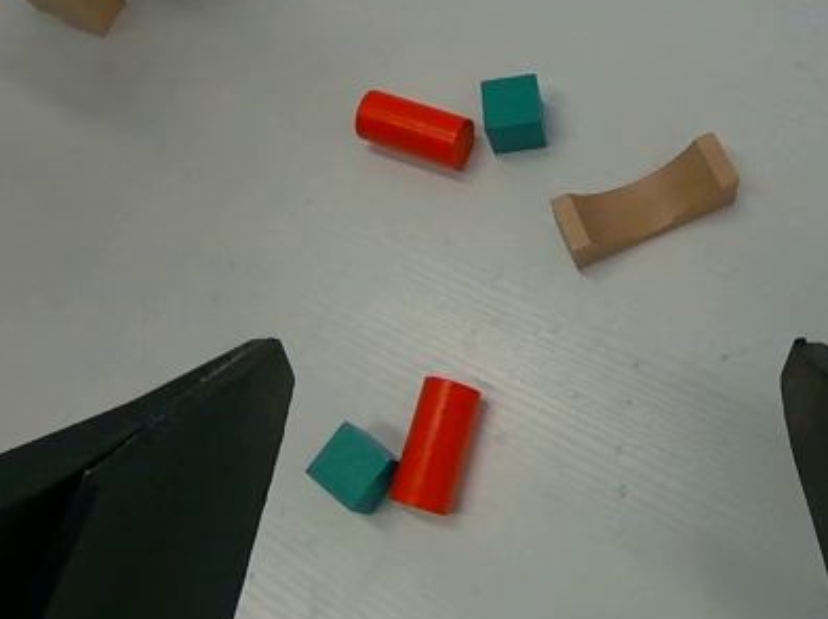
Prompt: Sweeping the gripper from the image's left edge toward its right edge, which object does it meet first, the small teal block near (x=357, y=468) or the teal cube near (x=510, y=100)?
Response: the small teal block

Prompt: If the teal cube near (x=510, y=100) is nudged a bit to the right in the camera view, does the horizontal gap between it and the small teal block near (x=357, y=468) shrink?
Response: no

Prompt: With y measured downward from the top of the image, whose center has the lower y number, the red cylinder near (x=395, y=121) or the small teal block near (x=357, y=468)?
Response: the red cylinder

